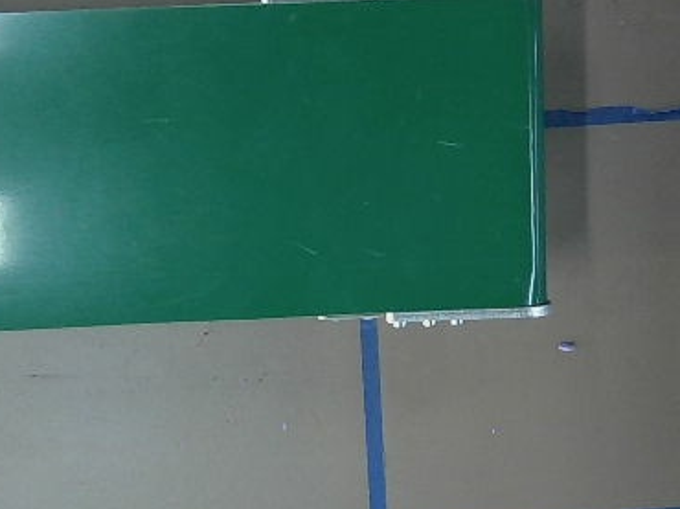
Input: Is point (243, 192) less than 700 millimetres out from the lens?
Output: yes
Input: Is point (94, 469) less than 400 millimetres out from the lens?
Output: no
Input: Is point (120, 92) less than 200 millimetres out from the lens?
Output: no
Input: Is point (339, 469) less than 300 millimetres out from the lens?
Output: no
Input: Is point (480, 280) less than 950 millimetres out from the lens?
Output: yes
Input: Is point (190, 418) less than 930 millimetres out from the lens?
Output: yes
